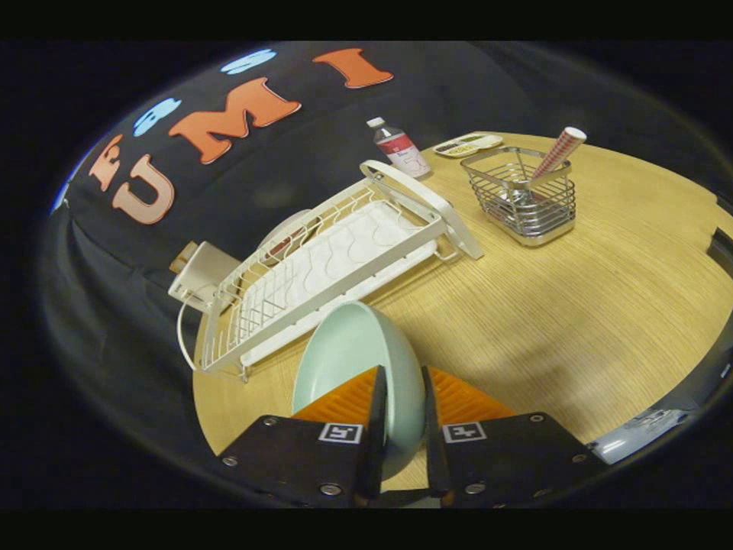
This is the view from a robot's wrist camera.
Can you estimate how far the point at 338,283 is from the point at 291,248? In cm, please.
33.1 centimetres
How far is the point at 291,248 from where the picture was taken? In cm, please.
52.5 centimetres
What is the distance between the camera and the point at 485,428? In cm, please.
5.8 centimetres
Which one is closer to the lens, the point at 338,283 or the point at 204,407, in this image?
the point at 338,283
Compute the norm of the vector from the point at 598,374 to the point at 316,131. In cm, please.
78.4 centimetres
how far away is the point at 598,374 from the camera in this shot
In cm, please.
10.4 centimetres
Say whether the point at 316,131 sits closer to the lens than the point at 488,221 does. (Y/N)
N
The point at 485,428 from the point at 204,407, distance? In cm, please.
52.8 centimetres
